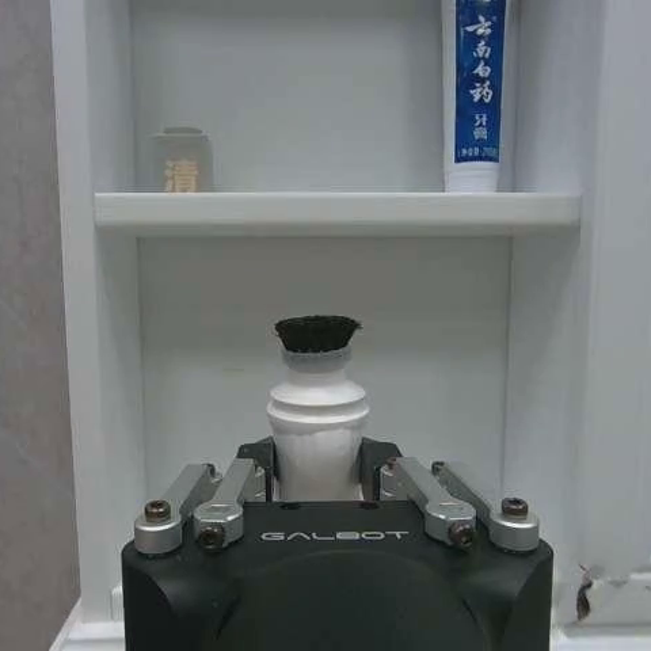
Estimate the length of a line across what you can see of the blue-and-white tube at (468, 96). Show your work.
Actual span ≈ 3.4 cm
Edge pixels: (444, 96), (501, 96)
Span in the image = 501 − 444 = 57 px
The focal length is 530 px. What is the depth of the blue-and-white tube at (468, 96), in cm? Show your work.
Distance = focal length × actual span / span in the image = 530 × 3.4 / 57 = 31.6 cm
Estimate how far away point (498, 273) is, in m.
0.384
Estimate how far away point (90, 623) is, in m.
0.301
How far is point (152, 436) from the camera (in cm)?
39.0
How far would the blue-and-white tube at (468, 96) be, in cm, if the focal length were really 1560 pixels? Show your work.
Distance = focal length × actual span / span in the image = 1560 × 3.4 / 57 = 93.1 cm
